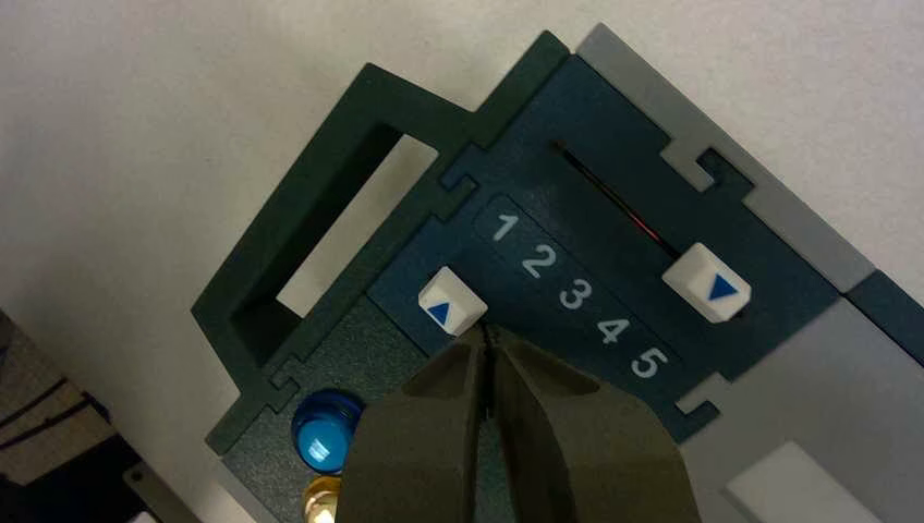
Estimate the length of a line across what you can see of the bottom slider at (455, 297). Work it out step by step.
Real size ≈ 1.5 cm
Opposite edges: (433, 320), (468, 285)
Apparent size = √((468 − 433)² + (320 − 285)²) = 49 px
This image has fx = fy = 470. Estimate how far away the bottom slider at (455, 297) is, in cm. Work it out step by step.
Distance = focal length × real size ÷ apparent size = 470 × 1.5 ÷ 49 = 14.4 cm
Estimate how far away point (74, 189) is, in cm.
29.0
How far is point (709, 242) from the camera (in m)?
0.13
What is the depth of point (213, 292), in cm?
17.1
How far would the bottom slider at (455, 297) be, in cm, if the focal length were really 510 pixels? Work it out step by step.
Distance = focal length × real size ÷ apparent size = 510 × 1.5 ÷ 49 = 15.6 cm
